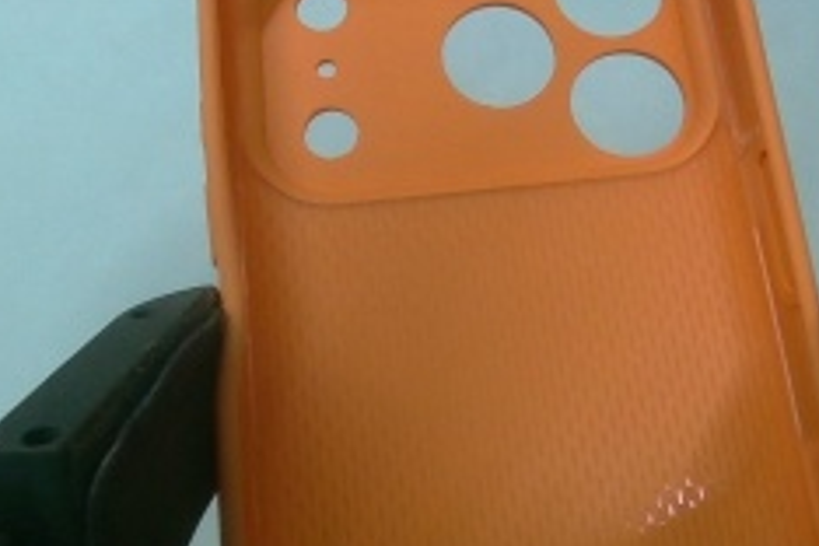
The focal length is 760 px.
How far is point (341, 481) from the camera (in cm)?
8.5
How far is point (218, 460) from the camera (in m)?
0.083
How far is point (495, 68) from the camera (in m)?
0.216
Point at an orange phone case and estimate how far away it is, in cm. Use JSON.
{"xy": [540, 502], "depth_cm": 8.5}
